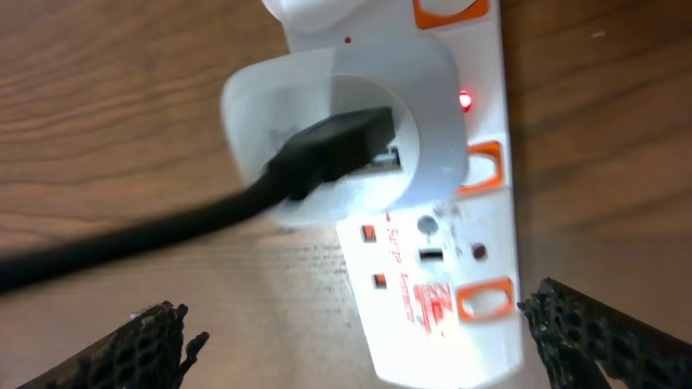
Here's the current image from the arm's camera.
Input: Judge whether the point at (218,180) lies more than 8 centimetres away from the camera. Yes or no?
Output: Yes.
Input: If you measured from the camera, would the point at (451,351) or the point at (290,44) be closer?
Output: Pretty sure it's the point at (290,44).
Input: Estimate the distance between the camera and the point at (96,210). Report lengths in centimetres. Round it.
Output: 22 centimetres or so.
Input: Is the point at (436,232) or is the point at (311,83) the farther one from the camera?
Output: The point at (436,232) is the farther one.
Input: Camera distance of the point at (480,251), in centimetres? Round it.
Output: Its depth is about 13 centimetres.
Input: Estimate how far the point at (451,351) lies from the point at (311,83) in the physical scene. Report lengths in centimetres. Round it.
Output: 12 centimetres
